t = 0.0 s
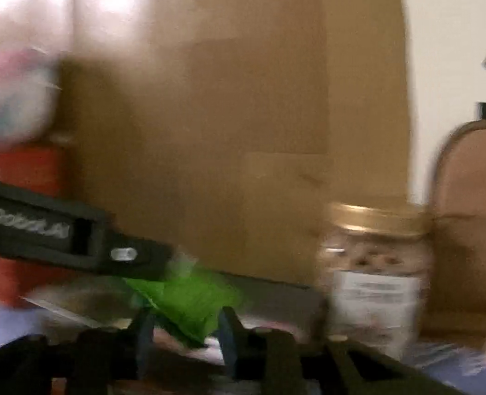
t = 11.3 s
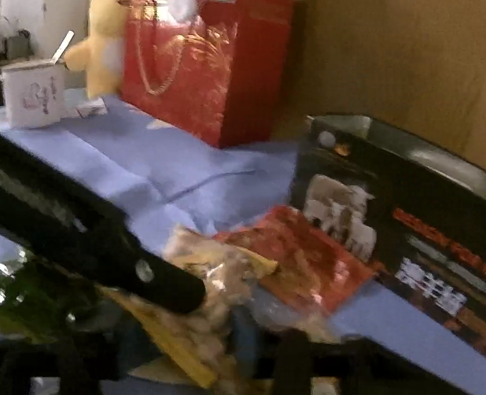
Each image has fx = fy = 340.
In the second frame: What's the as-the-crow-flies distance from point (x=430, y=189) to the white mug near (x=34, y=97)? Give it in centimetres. Approx. 43.1 centimetres
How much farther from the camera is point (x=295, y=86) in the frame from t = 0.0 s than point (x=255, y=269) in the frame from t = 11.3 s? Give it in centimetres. 14.5 centimetres
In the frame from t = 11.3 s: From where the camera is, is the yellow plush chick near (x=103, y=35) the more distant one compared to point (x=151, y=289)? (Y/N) Y
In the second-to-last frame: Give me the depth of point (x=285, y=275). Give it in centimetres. Approx. 37.8 centimetres
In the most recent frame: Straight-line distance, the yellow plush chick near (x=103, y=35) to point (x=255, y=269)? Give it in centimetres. Approx. 46.0 centimetres
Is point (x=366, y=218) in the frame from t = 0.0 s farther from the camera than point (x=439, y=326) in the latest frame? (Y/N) Y
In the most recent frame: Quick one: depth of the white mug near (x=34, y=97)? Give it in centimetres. Approx. 36.5 centimetres
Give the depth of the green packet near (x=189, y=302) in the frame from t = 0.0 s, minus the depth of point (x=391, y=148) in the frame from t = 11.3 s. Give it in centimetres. -15.7 centimetres
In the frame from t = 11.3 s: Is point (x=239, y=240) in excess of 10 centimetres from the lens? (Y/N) Y
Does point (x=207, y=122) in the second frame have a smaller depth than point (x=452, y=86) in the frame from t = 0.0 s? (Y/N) N
